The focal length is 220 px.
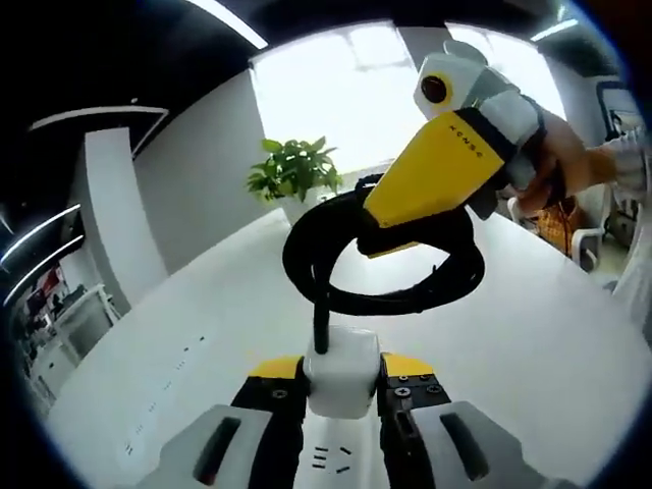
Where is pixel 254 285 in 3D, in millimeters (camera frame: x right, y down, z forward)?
(-164, 57, 408)

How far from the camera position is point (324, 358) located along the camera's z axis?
86mm

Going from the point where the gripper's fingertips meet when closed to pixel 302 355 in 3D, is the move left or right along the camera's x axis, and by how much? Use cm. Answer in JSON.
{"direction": "left", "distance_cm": 3.4}

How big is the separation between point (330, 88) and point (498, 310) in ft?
7.630

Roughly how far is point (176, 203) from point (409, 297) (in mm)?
2970

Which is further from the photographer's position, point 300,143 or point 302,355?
point 300,143

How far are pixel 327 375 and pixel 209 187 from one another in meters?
2.608

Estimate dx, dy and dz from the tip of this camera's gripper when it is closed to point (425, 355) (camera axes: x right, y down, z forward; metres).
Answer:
(0.085, 0.039, 0.047)

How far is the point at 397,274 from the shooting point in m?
0.315

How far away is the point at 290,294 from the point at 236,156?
2216 mm

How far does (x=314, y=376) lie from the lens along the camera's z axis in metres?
0.082

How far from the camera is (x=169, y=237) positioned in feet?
7.511

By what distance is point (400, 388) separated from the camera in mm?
72

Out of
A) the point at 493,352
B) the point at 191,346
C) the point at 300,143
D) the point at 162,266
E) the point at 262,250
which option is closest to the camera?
the point at 493,352

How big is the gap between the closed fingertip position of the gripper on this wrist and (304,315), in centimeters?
16.4

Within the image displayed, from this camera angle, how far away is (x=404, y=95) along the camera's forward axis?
1.648 meters

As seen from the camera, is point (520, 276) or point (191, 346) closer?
point (520, 276)

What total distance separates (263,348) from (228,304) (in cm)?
17.2

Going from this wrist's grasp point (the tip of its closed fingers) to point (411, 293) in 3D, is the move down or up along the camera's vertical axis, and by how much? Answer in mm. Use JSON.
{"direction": "up", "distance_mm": 33}

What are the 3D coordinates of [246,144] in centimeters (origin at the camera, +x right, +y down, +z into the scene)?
(-95.2, -119.5, 191.5)

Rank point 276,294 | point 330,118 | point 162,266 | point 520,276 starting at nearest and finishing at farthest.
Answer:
point 520,276
point 276,294
point 330,118
point 162,266

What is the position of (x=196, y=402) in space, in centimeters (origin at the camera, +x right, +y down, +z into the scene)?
(-15.5, 16.2, 16.0)

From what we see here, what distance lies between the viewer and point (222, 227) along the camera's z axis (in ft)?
7.420

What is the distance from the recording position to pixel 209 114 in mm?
1744

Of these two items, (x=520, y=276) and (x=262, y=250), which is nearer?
(x=520, y=276)

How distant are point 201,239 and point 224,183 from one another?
0.787 metres

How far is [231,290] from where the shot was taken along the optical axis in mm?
413
